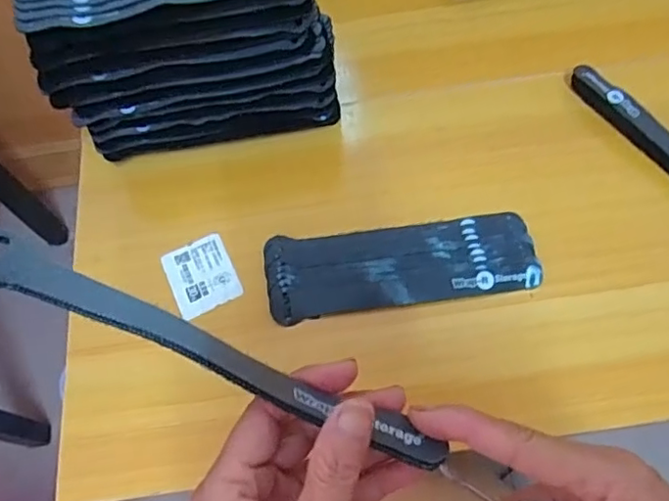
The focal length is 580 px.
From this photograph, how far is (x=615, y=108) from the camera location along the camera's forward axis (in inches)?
18.64

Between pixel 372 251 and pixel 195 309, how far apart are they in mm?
141

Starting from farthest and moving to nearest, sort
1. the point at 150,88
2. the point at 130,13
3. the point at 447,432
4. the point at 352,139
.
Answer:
the point at 352,139 → the point at 150,88 → the point at 130,13 → the point at 447,432

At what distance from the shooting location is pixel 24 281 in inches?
8.09

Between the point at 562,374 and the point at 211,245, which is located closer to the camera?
the point at 562,374

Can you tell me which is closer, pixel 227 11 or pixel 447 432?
pixel 447 432

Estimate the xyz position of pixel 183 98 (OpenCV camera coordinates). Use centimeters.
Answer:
(-11.7, -11.8, 45.3)

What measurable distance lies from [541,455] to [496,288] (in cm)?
21.7

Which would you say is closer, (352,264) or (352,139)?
(352,264)

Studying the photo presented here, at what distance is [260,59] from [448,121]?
16.5 centimetres

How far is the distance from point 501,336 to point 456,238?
0.08 m

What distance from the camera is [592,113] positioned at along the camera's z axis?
488mm

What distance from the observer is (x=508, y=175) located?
46.9cm

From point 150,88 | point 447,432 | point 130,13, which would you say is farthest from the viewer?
point 150,88

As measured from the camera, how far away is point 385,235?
455 millimetres

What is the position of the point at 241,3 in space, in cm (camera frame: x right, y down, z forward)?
(-6.4, -16.9, 39.9)

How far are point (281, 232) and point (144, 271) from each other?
0.11 metres

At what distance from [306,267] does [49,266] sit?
23.8 cm

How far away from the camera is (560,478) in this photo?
220mm

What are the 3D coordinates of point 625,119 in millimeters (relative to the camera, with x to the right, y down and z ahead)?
(237, -107, 473)

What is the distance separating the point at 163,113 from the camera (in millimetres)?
462

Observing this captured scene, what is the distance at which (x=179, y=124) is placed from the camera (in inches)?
18.59

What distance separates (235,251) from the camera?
0.46 m
